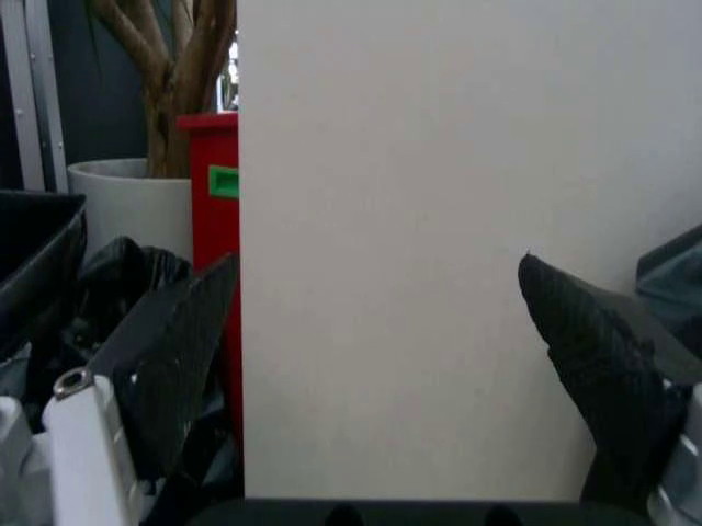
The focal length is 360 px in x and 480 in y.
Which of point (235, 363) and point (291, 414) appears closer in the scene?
point (291, 414)

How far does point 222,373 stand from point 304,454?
8.62 inches

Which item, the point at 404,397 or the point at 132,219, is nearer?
the point at 404,397

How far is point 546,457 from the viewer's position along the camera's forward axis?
43.3 centimetres

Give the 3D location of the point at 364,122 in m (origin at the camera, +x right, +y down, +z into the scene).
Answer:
(0.018, -0.124, 0.409)

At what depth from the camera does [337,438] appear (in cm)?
48.8

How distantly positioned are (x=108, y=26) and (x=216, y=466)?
68.9 centimetres

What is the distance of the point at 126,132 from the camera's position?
3.095 ft

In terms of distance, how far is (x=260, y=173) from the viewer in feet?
1.459

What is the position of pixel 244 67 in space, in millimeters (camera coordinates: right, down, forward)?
(-126, -179, 424)

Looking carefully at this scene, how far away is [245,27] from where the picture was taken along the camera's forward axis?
415 millimetres

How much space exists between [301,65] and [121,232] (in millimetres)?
490

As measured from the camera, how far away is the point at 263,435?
0.511 meters

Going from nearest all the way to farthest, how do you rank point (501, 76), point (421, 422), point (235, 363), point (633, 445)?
point (633, 445) → point (501, 76) → point (421, 422) → point (235, 363)

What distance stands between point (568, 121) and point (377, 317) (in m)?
0.264

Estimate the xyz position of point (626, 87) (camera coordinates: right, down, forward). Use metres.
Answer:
(0.278, -0.134, 0.352)

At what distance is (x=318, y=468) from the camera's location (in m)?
0.503

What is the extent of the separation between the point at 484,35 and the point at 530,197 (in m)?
0.139

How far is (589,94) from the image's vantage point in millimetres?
359

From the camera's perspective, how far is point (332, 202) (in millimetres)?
433

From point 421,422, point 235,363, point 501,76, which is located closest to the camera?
point 501,76

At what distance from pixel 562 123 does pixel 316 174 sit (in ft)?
0.891

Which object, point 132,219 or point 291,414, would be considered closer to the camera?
point 291,414
